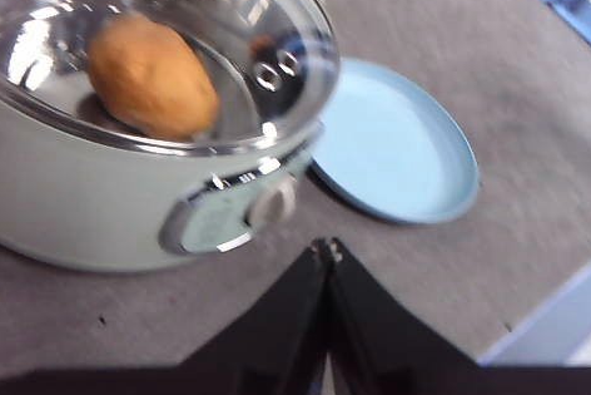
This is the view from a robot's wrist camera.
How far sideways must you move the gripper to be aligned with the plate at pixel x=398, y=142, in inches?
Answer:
Right by 2.9 in
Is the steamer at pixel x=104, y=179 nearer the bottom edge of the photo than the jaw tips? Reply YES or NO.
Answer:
NO
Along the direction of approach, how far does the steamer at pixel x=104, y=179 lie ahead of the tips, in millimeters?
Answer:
131 mm
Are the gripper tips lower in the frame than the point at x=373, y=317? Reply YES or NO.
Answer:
NO
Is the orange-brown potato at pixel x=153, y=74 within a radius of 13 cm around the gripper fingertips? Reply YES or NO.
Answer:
NO
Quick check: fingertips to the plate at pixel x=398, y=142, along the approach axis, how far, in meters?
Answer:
0.418 m
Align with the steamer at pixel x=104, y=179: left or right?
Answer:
Left
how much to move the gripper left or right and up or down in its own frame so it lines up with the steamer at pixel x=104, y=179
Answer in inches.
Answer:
Left by 4.1 in / down by 1.5 in
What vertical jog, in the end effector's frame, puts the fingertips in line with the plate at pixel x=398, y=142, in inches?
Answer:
Down by 5.0 in
